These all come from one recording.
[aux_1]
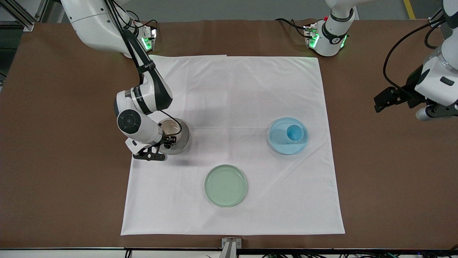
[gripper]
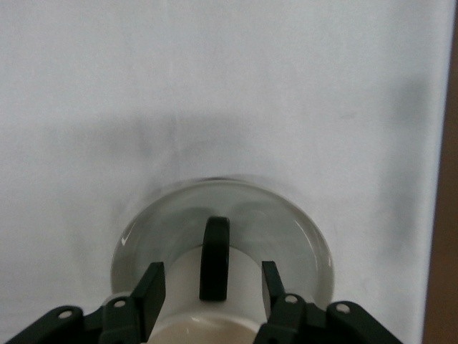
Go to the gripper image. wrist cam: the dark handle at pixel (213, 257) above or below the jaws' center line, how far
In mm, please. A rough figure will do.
up: 11 mm
